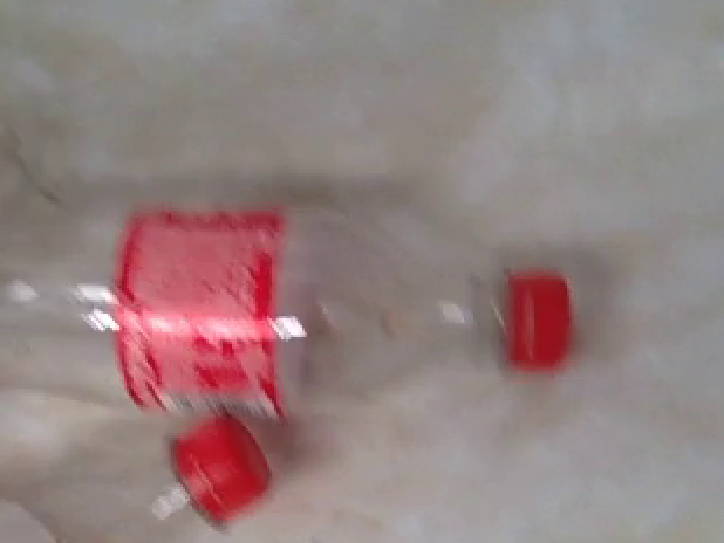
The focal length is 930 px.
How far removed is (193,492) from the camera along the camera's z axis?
25.7 centimetres

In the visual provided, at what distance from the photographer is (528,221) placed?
1.012ft

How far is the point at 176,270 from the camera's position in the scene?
0.841ft

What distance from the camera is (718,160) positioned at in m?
0.297

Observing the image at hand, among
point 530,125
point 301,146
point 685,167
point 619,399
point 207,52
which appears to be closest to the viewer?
point 619,399

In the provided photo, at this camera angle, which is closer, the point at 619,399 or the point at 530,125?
the point at 619,399

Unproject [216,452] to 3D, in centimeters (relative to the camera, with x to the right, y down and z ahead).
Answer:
(-4.2, 5.2, 26.0)

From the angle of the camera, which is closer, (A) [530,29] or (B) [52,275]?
(B) [52,275]

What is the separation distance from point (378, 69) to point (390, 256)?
0.078 meters

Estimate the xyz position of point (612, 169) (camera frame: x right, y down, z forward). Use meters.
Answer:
(0.082, -0.033, 0.307)

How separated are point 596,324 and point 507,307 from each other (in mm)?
33

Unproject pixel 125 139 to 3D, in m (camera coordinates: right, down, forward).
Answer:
(-0.095, -0.053, 0.377)

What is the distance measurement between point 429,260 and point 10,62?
22.3 cm

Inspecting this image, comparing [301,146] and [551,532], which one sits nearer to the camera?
[551,532]

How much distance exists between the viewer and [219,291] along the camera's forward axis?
254mm

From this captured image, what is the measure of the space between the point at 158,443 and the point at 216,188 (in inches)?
3.91

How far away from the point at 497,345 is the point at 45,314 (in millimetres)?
142

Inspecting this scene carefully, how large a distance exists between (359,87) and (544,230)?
0.307ft

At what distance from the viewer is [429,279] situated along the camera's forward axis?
310 mm

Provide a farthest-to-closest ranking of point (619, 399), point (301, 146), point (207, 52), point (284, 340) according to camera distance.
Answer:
point (207, 52) → point (301, 146) → point (619, 399) → point (284, 340)

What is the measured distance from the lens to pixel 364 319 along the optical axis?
30.5cm

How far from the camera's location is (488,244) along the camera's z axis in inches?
12.17

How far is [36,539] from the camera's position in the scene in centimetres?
28.0
